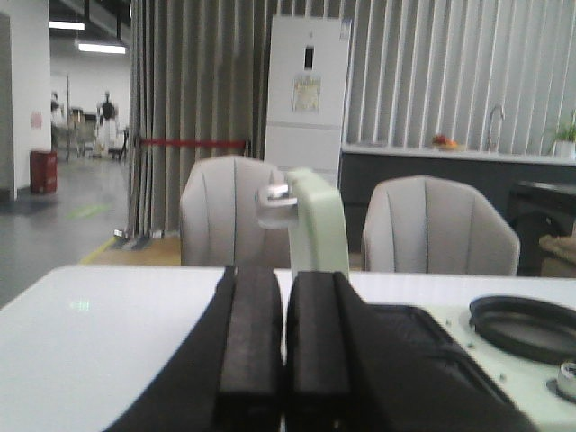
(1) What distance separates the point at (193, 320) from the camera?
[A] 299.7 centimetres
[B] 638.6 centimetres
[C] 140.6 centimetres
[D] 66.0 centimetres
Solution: [D] 66.0 centimetres
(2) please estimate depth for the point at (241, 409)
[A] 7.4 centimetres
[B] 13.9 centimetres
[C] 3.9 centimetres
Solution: [A] 7.4 centimetres
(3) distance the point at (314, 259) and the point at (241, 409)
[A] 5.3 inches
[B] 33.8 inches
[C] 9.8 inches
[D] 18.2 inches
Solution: [C] 9.8 inches
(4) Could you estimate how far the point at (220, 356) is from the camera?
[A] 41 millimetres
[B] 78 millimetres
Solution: [B] 78 millimetres
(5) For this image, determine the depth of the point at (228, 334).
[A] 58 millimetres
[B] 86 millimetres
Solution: [B] 86 millimetres
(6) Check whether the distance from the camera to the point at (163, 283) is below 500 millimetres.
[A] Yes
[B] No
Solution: [B] No
